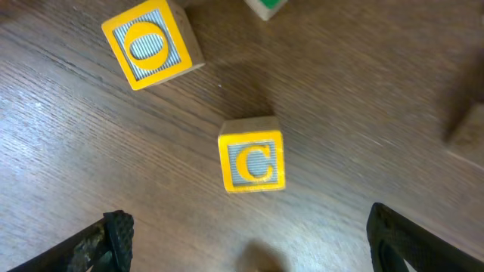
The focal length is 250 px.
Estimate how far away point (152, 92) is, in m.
0.140
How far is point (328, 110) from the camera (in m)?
0.138
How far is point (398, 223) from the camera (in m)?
0.078
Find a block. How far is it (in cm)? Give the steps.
Position in the image: (251, 150)
Edges: (220, 156), (282, 152)
Size in pixels = √((282 - 220)² + (156 - 152)²) = 62 px
Real size ≈ 2.9 cm
Distance from the camera = focal length · real size / size in pixels = 250 · 2.9 / 62 = 11.7 cm
